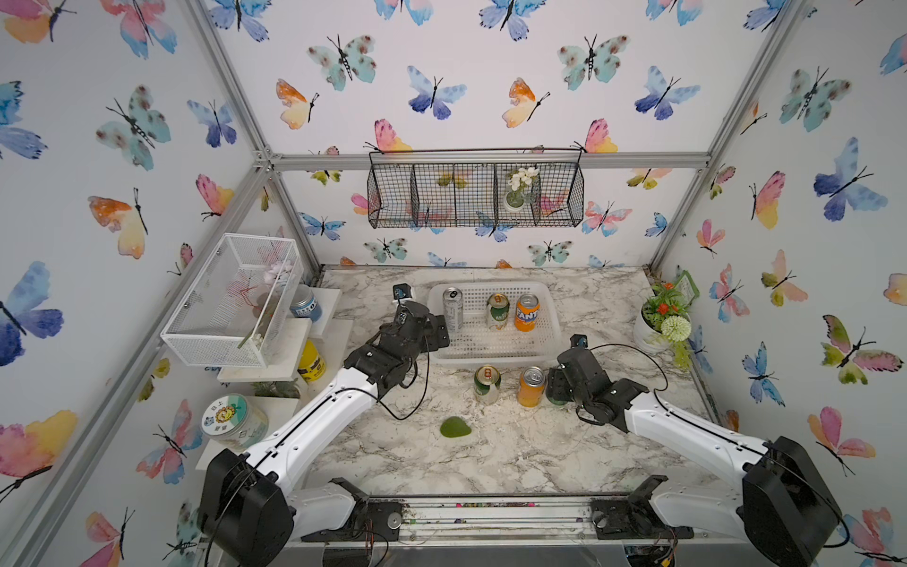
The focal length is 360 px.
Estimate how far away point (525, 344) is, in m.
1.03
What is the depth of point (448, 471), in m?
0.82
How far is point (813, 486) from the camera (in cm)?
42.7
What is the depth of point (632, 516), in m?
0.68
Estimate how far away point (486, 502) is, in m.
0.79
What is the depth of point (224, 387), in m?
0.83
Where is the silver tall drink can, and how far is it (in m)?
(453, 297), 0.959 m
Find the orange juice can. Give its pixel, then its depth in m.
(532, 383), 0.844 m
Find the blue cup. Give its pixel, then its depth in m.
(303, 303), 0.834 m
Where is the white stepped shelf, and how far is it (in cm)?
(304, 351), 77.4 cm
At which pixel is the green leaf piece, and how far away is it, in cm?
(452, 426), 87.0 cm
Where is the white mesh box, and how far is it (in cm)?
(239, 303), 75.4 cm
